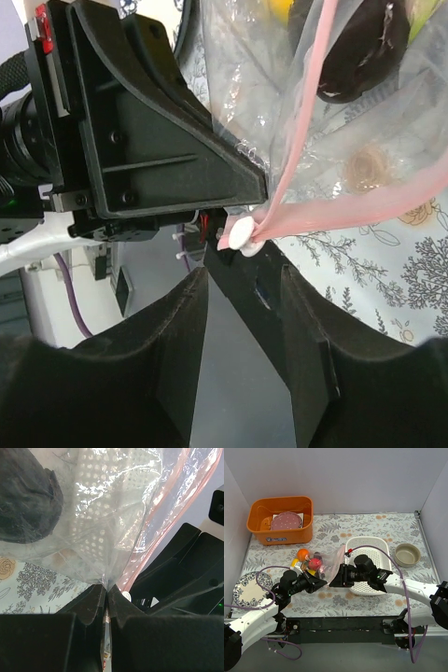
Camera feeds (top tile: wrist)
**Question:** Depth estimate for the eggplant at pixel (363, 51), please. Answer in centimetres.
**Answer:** approx. 17.6 centimetres

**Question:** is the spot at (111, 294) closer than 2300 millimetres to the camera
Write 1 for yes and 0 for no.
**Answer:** 1

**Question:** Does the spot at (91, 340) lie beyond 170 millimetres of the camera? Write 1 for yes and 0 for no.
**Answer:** 0

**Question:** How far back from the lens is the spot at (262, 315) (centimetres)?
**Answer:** approx. 39.0 centimetres

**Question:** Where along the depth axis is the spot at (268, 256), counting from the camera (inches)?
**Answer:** approx. 14.4 inches

